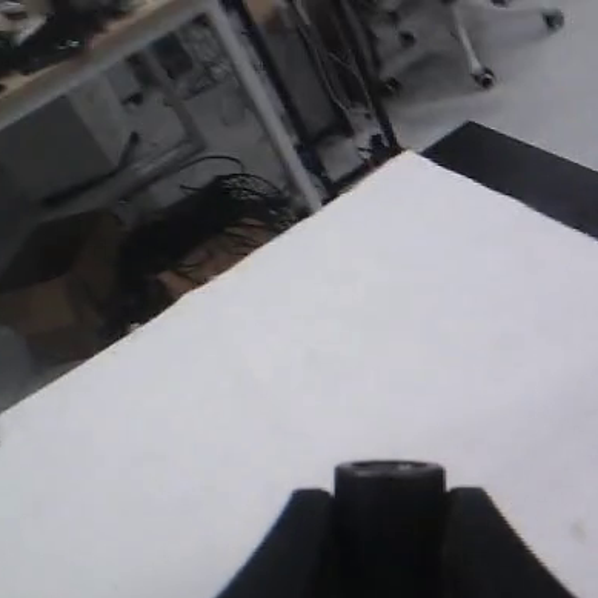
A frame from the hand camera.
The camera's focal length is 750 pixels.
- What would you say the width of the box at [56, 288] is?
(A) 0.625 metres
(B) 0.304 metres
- B
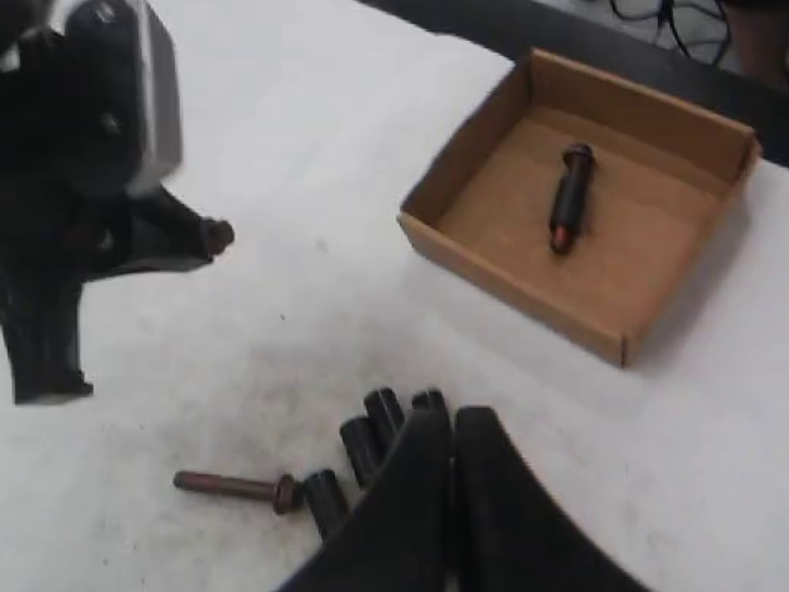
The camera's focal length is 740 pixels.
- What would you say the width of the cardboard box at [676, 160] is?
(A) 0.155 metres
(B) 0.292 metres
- A
